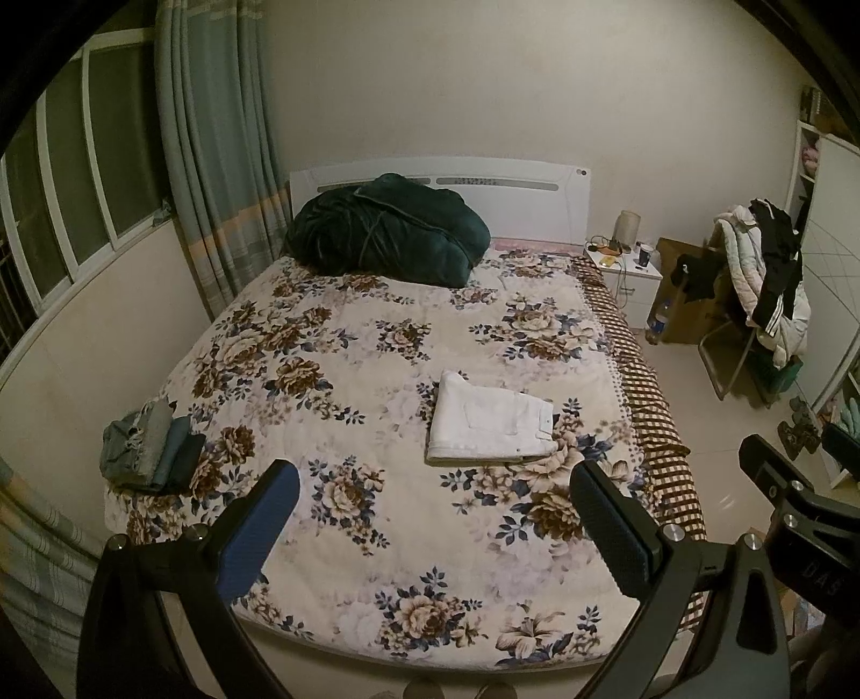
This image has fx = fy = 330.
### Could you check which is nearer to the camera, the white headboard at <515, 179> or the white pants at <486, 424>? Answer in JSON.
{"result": "white pants"}

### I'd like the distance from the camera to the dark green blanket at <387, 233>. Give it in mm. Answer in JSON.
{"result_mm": 1286}

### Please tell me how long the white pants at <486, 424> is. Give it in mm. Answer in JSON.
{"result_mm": 290}

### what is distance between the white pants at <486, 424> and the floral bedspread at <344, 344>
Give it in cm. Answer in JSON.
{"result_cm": 53.2}

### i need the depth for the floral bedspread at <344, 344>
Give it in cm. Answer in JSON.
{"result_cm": 102.8}

